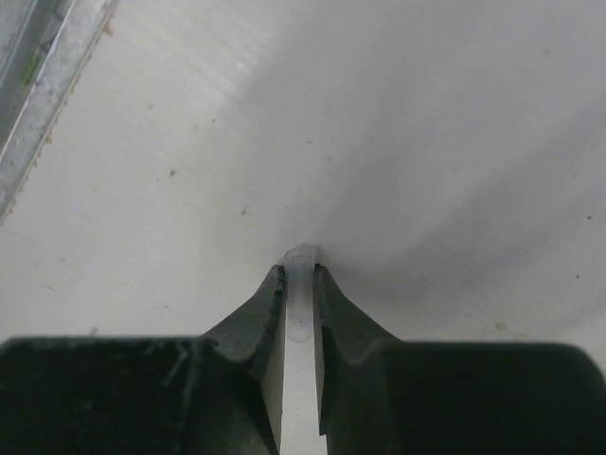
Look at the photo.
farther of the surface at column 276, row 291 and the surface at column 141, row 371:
the surface at column 276, row 291
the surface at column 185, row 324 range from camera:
16.8 cm
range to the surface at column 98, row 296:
16.1 cm
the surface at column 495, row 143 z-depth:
12.4 cm
